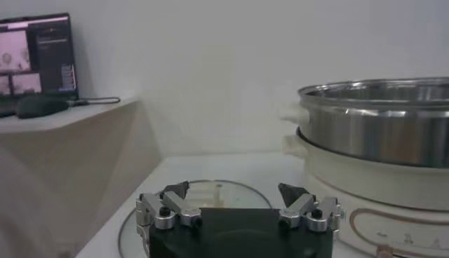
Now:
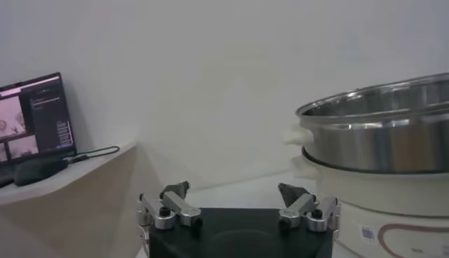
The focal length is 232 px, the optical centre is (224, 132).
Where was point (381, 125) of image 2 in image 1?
[377, 113]
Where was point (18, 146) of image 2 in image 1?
[22, 82]
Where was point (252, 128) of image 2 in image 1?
[254, 102]
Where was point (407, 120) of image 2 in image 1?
[404, 112]
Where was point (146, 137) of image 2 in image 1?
[149, 94]
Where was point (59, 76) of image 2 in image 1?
[68, 17]
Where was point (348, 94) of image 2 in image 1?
[353, 84]
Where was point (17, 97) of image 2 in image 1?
[23, 32]
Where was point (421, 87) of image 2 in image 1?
[426, 88]
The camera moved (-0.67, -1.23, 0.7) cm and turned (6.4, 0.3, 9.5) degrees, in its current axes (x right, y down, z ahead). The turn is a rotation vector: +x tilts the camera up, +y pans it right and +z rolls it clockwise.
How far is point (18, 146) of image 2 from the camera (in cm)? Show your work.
In image 1: (22, 82)
Lens distortion: small
With the camera's turn undone = (22, 82) rotated by (-6.4, -0.3, -9.5) degrees = (18, 142)
Shift in y = 142 - 146 = -4 px, too small to triangulate
Estimated depth: about 71.5 cm
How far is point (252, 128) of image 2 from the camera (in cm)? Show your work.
In image 1: (254, 102)
Lens distortion: small
With the camera's turn undone = (254, 102) rotated by (-6.4, -0.3, -9.5) degrees = (249, 124)
Shift in y = 124 - 128 = -4 px, too small to triangulate
Estimated depth: about 68.8 cm
